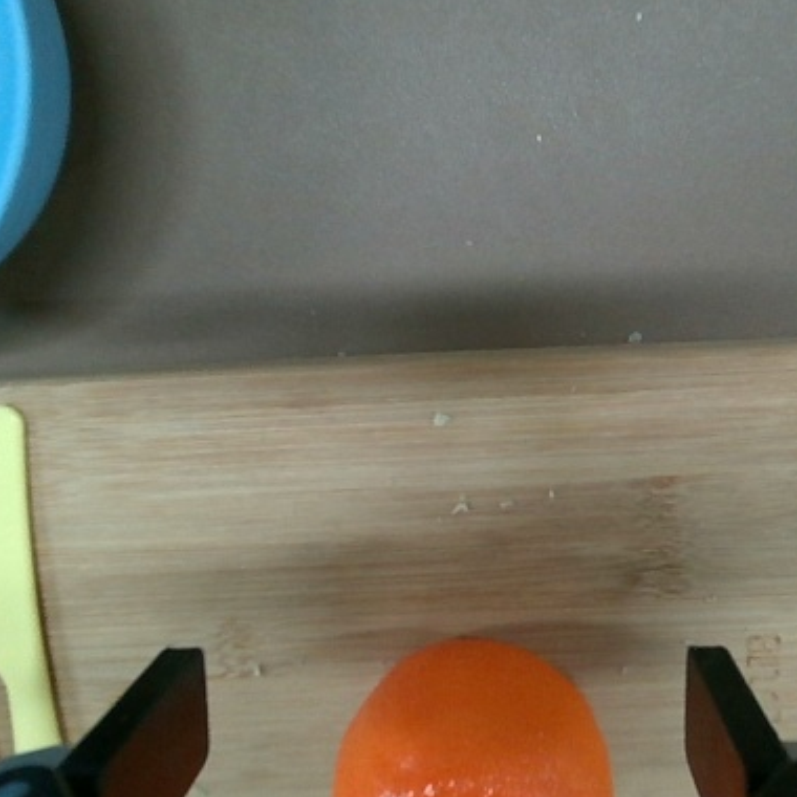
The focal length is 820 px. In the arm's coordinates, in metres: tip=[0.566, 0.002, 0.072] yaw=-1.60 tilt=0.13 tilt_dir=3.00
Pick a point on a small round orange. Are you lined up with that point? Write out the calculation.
Small round orange: pixel (475, 745)
Where the gripper would land: (465, 528)
Error right in the image ~ 0.003 m
Error up in the image ~ -0.034 m
Image right, in the arm's axes = (cos(yaw), sin(yaw)) = (cos(-1.60), sin(-1.60)) = (-0.029, -1.000)
Image up, in the arm's axes = (-sin(yaw), cos(yaw)) = (1.000, -0.029)
Move = error right * image right + error up * image up = 0.003 * (-0.029, -1.000) + (-0.034) * (1.000, -0.029) = (-0.034, -0.002) m
Target = tip + move = (0.566, 0.002) + (-0.034, -0.002) = (0.532, 0.000) m
Length of the move = sqrt((-0.034)**2 + (-0.002)**2) = 0.034 m
Lined up (within 0.02 m)? 0.034 >= 0.02, so no
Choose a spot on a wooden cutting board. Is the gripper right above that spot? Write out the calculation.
Wooden cutting board: pixel (454, 498)
Where the gripper would land: (465, 528)
Error right in the image ~ -0.003 m
Error up in the image ~ 0.009 m
Image right, in the arm's axes = (cos(yaw), sin(yaw)) = (cos(-1.60), sin(-1.60)) = (-0.029, -1.000)
Image up, in the arm's axes = (-sin(yaw), cos(yaw)) = (1.000, -0.029)
Move = error right * image right + error up * image up = -0.003 * (-0.029, -1.000) + 0.009 * (1.000, -0.029) = (0.009, 0.003) m
Target = tip + move = (0.566, 0.002) + (0.009, 0.003) = (0.575, 0.005) m
Length of the move = sqrt(0.009**2 + 0.003**2) = 0.009 m
Lined up (within 0.02 m)? 0.009 < 0.02, so yes
